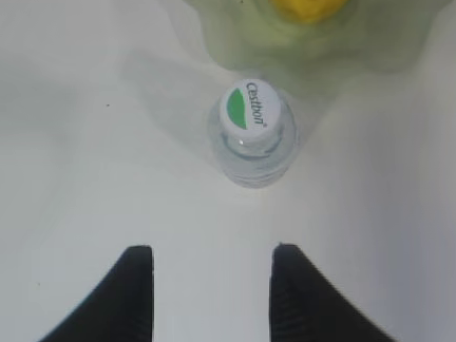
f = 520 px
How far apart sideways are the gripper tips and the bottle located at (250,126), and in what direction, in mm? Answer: Right by 22 mm
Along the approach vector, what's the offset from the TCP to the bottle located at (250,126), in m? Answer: 0.147 m
